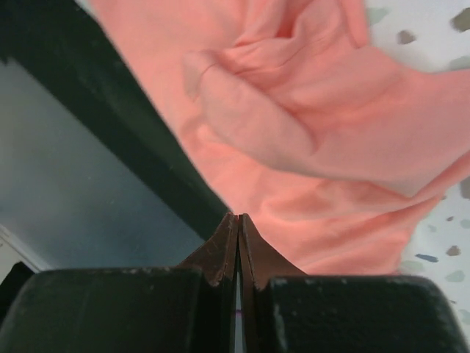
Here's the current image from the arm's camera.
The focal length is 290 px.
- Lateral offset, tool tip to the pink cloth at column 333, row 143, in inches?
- About 2.1 in to the right.
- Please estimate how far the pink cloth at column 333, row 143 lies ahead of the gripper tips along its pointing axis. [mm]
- Around 35 mm forward.
